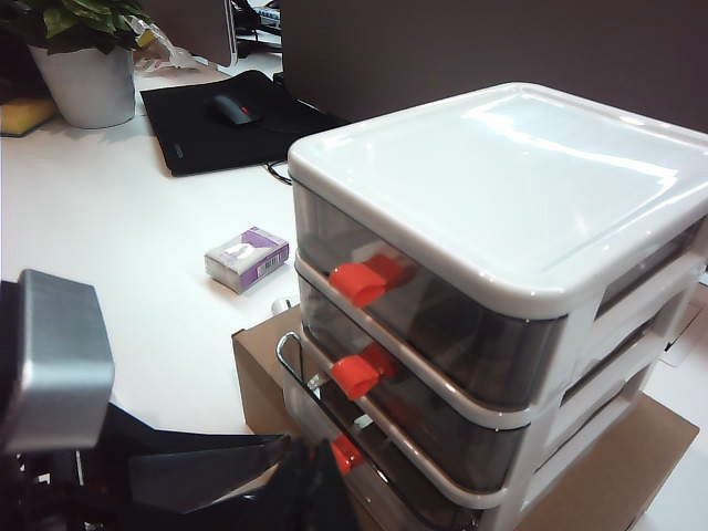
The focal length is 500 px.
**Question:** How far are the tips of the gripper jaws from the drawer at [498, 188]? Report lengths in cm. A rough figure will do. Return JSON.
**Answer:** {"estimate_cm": 13}

